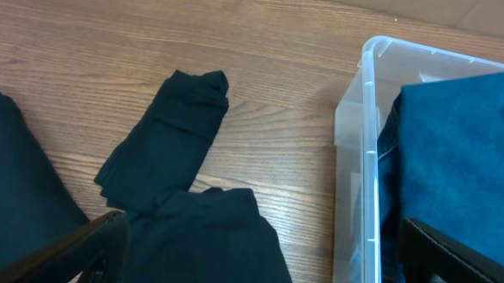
- fingertip-to-black cloth located at x=33, y=214 lateral offset: Left by 9.0 in.
- fingertip plane to the black cloth located at x=33, y=214: 5.6 in.
